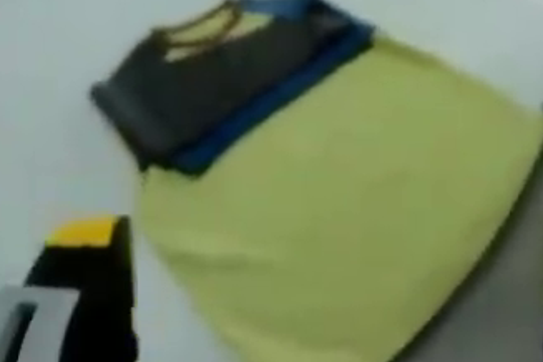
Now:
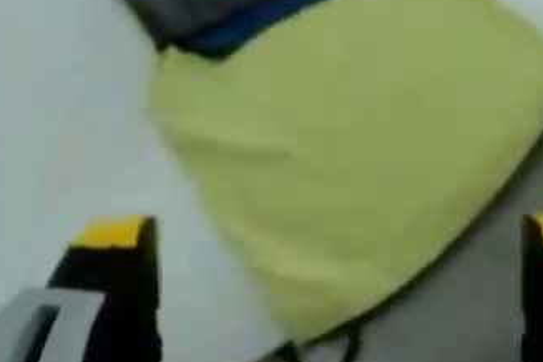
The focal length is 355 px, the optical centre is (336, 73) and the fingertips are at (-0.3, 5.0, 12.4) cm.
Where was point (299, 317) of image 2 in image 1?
out of view
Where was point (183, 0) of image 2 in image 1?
[159, 118]
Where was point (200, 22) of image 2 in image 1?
[176, 141]
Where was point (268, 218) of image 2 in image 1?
[257, 319]
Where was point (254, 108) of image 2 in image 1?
[233, 220]
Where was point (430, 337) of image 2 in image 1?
out of view
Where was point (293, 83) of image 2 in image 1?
[267, 193]
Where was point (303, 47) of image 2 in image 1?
[275, 153]
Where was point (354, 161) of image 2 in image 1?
[329, 261]
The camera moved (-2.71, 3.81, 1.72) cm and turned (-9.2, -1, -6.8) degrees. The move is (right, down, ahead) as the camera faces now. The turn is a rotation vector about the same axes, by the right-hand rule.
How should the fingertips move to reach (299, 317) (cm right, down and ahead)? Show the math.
Same point in image 1: out of view, so can't triangulate
Depth ≈ 16.4 cm
Right of the camera ≈ -2.1 cm
Down from the camera ≈ 13.8 cm
Offset = (right, down, depth) − fingertips = (-2.1, 13.8, 16.4) − (-0.3, 5.0, 12.4) = (-1.8, 8.8, 4.0) cm
Would closing now pinch that exact spot? no
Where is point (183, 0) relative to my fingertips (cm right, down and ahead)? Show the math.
Same point in image 1: (159, 118)
Lens distortion: too large to triangulate
Depth ≈ 30.4 cm
Right of the camera ≈ -14.3 cm
Down from the camera ≈ -6.7 cm
Offset = (right, down, depth) − fingertips = (-14.3, -6.7, 30.4) − (-0.3, 5.0, 12.4) = (-14.0, -11.7, 18.0) cm
Would closing now pinch that exact spot? no
